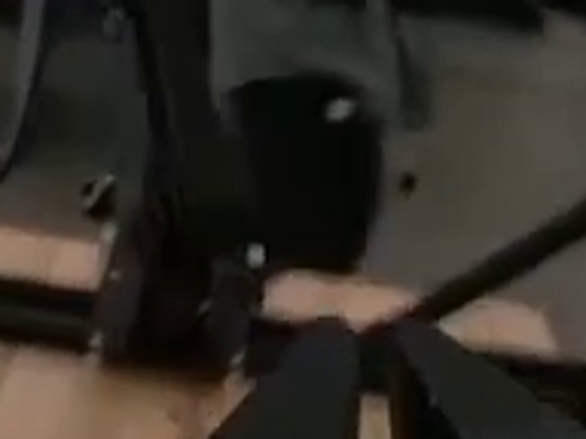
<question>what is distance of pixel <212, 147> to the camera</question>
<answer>about 65.2cm</answer>
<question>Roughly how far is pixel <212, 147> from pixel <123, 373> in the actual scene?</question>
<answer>about 21.4cm</answer>
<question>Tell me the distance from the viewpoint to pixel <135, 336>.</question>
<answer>about 77.3cm</answer>
